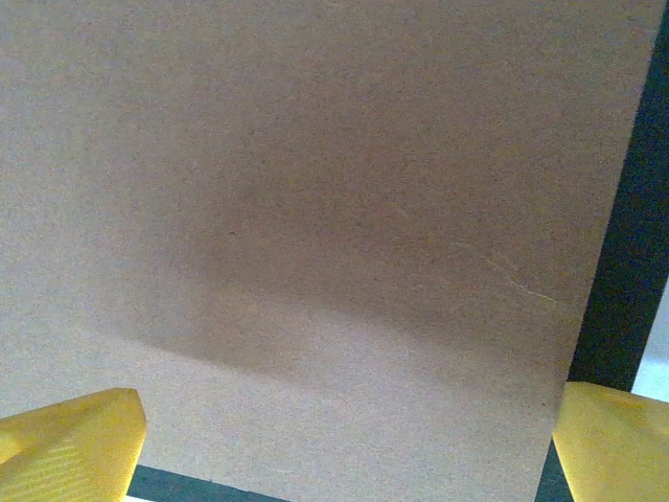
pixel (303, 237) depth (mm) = 97
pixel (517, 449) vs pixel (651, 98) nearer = pixel (651, 98)
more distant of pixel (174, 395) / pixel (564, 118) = pixel (174, 395)
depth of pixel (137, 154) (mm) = 102
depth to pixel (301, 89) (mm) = 91
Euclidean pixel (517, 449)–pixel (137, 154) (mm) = 118
